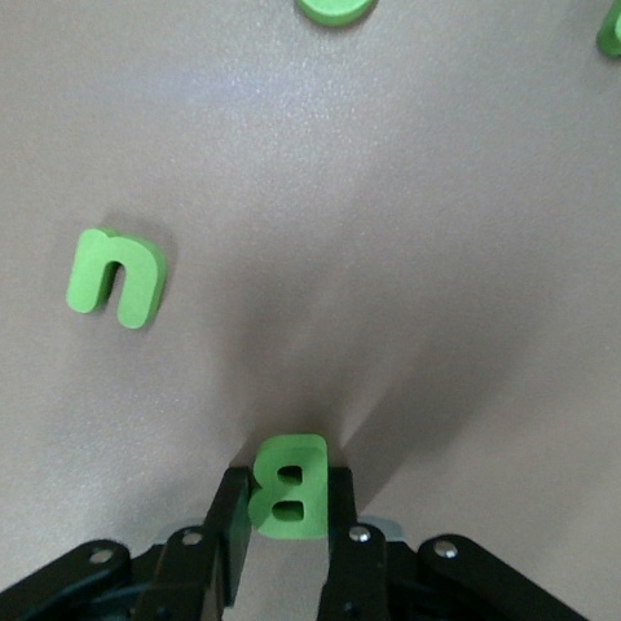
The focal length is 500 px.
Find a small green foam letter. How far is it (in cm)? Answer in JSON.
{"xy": [104, 249], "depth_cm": 13.4}
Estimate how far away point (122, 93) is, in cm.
13.1
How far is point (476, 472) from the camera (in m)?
0.155
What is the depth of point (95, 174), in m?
0.136
